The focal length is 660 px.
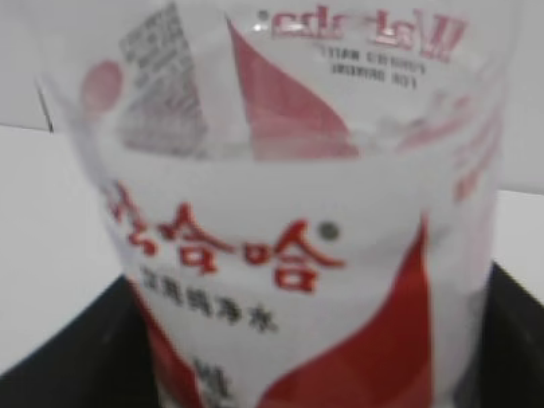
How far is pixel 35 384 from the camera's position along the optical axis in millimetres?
81

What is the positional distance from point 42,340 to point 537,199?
0.855 feet

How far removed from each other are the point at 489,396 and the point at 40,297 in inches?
11.47

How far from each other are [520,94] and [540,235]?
7.2cm

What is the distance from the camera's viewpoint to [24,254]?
1.241 feet

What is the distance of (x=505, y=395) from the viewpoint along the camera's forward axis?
0.278 ft

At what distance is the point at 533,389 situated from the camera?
0.247 feet

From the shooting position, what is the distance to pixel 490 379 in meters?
0.090

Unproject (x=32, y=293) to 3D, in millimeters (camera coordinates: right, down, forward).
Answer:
(-120, 44, 348)

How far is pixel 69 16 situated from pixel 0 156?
0.136 meters

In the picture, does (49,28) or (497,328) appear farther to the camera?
(49,28)

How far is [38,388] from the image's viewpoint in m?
0.080

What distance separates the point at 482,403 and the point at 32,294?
0.962 feet

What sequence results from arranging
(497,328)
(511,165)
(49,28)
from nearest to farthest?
(497,328), (511,165), (49,28)

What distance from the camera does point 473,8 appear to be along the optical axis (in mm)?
309

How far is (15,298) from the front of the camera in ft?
1.134

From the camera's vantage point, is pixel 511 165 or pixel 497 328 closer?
pixel 497 328

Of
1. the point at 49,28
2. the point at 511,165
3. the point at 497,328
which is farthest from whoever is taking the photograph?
the point at 49,28

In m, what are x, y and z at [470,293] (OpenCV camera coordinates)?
(0.030, 0.013, 0.098)

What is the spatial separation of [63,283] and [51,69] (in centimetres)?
15.4

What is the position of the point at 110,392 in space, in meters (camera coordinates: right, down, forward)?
(-0.020, 0.023, 0.085)

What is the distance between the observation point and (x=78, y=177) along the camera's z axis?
0.445 meters
